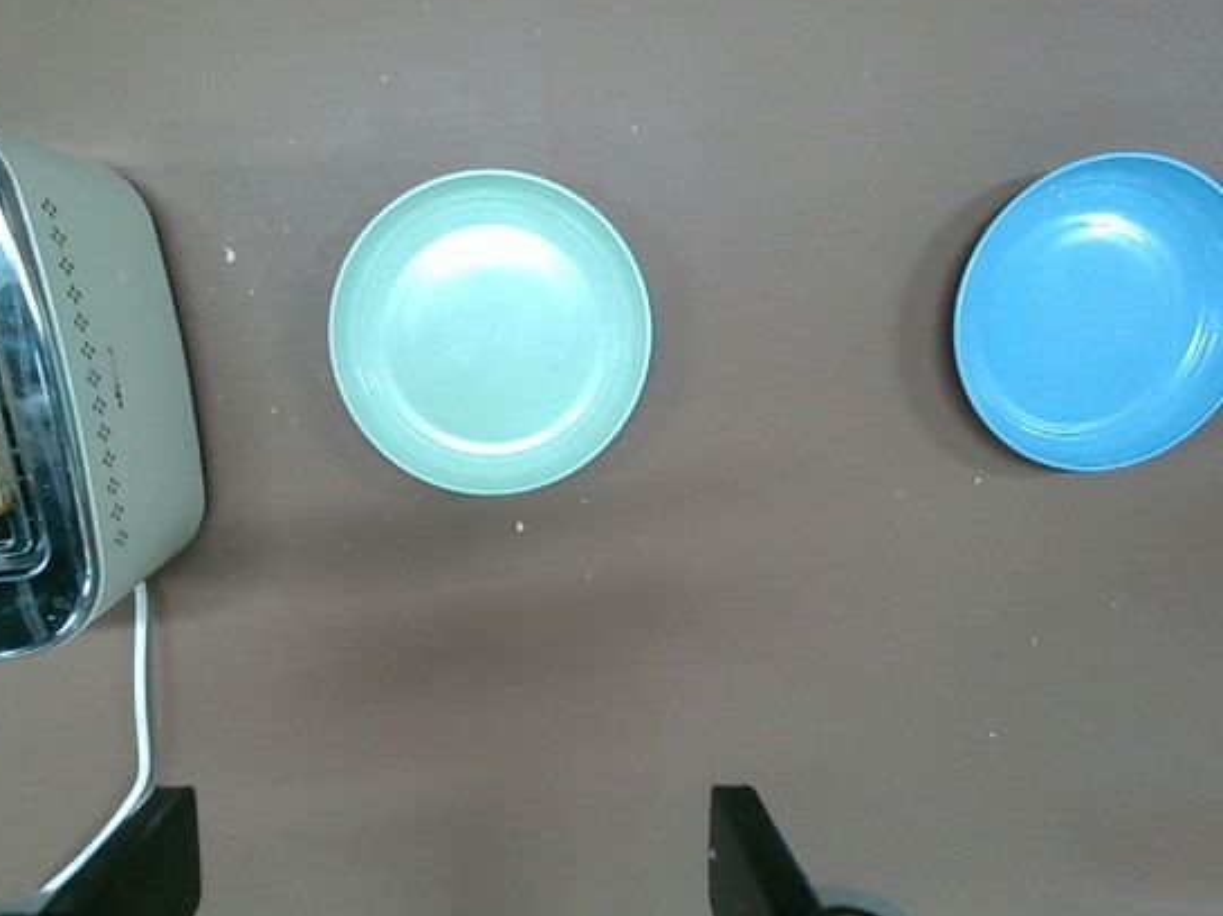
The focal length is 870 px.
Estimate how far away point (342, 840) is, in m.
0.62
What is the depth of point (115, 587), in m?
0.43
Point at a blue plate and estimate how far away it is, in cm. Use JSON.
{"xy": [1093, 310], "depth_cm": 56.1}
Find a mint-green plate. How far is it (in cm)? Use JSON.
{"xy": [490, 331], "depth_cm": 54.9}
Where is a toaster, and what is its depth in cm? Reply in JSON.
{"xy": [124, 378], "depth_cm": 44.5}
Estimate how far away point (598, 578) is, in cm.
59.1
